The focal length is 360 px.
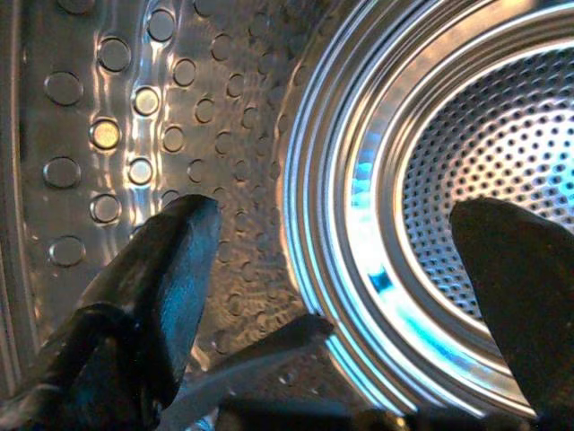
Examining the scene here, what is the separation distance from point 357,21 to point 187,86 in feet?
0.672

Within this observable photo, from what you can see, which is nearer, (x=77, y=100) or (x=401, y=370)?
(x=77, y=100)

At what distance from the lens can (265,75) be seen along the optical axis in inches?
16.20

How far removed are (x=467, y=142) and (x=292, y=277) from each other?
0.278 m

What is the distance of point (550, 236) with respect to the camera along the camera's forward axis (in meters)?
0.070

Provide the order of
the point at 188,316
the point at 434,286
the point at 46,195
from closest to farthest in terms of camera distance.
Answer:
1. the point at 188,316
2. the point at 46,195
3. the point at 434,286

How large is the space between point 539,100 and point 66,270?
0.494 meters

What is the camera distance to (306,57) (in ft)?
1.385

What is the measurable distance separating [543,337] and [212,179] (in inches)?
14.33

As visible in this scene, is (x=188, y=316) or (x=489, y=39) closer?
(x=188, y=316)

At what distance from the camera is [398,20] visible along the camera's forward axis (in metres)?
0.398

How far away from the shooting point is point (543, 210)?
40.9cm

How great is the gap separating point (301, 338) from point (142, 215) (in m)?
0.259

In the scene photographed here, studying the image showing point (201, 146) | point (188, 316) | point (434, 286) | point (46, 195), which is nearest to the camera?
point (188, 316)

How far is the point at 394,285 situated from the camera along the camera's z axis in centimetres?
48.4

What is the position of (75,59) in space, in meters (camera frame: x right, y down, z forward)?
(-0.141, -0.100, 0.239)

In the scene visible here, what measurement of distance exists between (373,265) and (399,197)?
97 millimetres

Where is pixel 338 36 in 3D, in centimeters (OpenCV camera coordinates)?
(5.7, -19.8, 41.2)

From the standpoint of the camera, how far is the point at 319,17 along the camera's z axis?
396mm

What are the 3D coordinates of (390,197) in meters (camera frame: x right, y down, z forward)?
(0.137, -0.019, 0.488)

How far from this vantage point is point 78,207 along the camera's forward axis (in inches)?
10.46

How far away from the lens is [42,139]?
0.234 m
